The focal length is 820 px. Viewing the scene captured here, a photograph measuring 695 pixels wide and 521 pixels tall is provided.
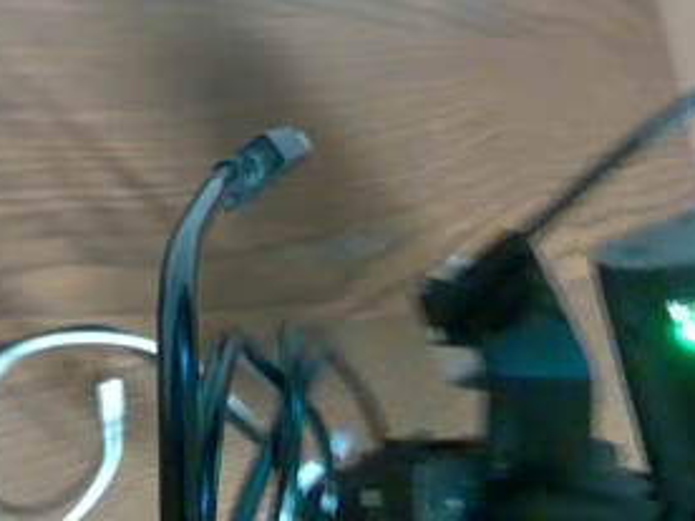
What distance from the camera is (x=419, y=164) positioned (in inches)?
22.52

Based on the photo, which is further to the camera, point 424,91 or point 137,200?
point 424,91

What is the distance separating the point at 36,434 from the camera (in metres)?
0.34

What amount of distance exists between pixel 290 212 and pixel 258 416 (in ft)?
0.40

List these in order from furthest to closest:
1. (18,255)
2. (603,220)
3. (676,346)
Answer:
1. (603,220)
2. (18,255)
3. (676,346)

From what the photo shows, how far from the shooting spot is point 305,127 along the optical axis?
19.84 inches

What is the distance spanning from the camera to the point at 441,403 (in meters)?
0.54

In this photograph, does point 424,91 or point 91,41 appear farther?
point 424,91

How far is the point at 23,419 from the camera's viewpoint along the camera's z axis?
0.34m

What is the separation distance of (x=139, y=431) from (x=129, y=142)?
5.80 inches

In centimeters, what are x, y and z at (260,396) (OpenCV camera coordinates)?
(-4.7, 7.3, 43.3)

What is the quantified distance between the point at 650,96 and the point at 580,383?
629 millimetres

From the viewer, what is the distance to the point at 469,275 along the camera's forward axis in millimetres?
284

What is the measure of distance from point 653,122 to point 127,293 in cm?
58.1

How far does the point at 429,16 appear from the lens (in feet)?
2.02

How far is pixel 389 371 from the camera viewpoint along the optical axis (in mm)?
510

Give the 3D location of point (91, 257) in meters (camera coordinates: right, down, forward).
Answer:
(-0.123, -0.002, 0.382)

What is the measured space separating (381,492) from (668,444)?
0.304 feet

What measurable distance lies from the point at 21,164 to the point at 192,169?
98 mm

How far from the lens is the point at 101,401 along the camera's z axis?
0.37m

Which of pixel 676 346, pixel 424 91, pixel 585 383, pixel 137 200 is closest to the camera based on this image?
pixel 676 346

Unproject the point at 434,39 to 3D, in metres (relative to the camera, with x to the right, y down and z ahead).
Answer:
(0.057, -0.155, 0.615)
